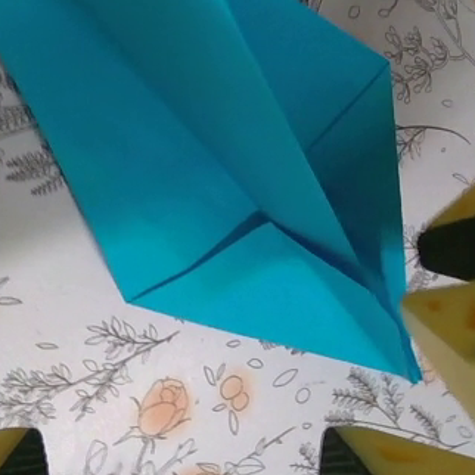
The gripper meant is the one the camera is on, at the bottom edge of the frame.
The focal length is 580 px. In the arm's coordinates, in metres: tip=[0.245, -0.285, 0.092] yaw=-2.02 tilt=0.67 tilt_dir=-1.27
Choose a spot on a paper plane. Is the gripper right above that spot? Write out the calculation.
Paper plane: at (196, 139)
Spot straight below the gripper: (41, 362)
Error right in the picture ≈ 0.050 m
Error up in the picture ≈ 0.066 m
Picture right, in the arm's axes = (cos(yaw), sin(yaw)) = (cos(-2.02), sin(-2.02)) = (-0.434, -0.901)
Picture up, in the arm's axes = (-sin(yaw), cos(yaw)) = (0.901, -0.434)
Move = error right × picture right + error up × picture up = 0.050 × (-0.434, -0.901) + 0.066 × (0.901, -0.434) = (0.038, -0.074) m
Target = tip + move = (0.245, -0.285) + (0.038, -0.074) = (0.283, -0.359) m
Distance to move = √(0.038² + (-0.074)²) = 0.083 m
Lined up (within 0.02 m)? 0.083 ≥ 0.02, so no
